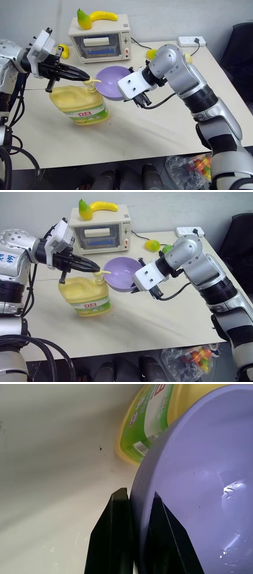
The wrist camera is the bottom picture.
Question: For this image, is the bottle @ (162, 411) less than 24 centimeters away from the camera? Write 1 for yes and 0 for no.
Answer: 1

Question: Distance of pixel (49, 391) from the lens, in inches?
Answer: Around 9.6 inches.

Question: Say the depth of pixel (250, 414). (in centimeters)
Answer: About 10.1 centimeters.

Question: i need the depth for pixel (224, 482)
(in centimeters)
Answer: Looks like 14.5 centimeters.

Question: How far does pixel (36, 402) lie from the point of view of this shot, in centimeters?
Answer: 23.7 centimeters from the camera.

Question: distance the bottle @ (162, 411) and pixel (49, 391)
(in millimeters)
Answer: They're about 177 millimeters apart.

